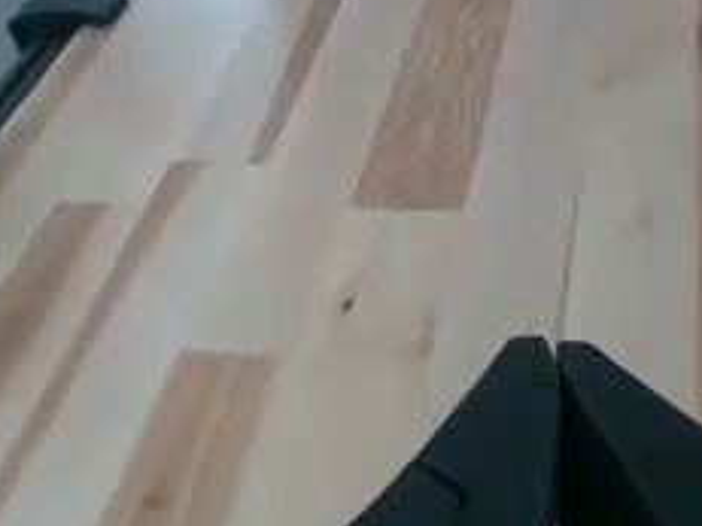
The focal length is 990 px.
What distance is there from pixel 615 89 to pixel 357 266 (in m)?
0.14

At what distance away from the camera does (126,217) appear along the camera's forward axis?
1.328 feet

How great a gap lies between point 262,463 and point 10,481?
0.08 meters

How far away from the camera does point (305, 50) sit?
46.7cm

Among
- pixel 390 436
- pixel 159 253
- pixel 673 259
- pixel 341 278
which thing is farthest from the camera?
pixel 159 253

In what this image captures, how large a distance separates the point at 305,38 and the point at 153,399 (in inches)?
8.27

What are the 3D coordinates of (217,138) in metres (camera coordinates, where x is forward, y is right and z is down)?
(0.431, -0.056, -0.054)

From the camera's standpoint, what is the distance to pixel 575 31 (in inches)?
17.15

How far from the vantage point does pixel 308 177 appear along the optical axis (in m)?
0.40

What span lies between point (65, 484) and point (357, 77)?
0.707ft

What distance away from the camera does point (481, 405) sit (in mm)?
86

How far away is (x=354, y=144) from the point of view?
410mm

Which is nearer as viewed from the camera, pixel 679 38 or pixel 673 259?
pixel 673 259

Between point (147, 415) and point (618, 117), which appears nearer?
point (147, 415)

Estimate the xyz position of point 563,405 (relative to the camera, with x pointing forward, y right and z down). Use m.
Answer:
(0.088, 0.019, 0.013)

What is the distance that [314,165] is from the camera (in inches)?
15.95

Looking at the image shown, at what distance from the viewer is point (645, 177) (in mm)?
362

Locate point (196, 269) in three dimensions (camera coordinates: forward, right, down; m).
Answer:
(0.377, -0.057, 0.002)

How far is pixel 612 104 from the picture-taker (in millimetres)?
394

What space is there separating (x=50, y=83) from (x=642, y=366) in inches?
12.67

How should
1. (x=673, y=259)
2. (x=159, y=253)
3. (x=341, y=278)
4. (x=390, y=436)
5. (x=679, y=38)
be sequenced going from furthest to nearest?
(x=679, y=38), (x=159, y=253), (x=341, y=278), (x=673, y=259), (x=390, y=436)

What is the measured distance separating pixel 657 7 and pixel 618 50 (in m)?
0.04
